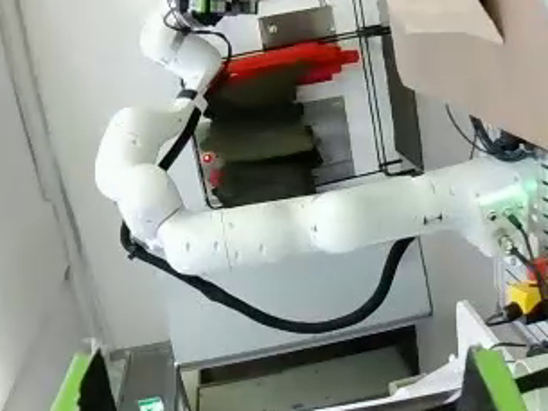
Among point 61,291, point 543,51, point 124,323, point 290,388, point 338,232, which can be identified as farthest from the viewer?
point 290,388

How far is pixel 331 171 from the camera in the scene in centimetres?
463.6

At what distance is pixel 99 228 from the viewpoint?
167.79 inches

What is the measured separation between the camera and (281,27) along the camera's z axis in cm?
418.9

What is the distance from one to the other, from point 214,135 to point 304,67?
758mm

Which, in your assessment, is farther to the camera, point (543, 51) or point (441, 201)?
point (441, 201)

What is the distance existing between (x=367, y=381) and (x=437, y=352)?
73.9 cm

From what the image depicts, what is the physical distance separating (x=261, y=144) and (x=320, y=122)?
502 millimetres

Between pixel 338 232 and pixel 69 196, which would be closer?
pixel 338 232

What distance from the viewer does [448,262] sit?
410.2 cm

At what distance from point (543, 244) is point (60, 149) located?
141.02 inches

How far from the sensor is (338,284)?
4664mm

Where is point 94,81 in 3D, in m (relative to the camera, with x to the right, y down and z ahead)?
(-1.147, -0.786, 3.989)

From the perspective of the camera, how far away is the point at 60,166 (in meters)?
4.106

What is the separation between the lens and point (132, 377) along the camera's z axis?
4.337m

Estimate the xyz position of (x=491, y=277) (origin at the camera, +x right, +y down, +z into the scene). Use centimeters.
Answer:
(116.8, 39.1, 335.6)

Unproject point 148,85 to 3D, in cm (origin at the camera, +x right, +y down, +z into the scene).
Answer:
(-80.2, -76.4, 404.0)

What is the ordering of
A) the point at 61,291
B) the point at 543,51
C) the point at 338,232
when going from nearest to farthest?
the point at 543,51 → the point at 338,232 → the point at 61,291

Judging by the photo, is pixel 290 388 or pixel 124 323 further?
pixel 290 388

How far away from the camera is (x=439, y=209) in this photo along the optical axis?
107.9cm

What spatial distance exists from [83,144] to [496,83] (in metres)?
3.641

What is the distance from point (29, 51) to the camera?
3.869 metres

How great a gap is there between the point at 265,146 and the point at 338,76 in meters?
0.741
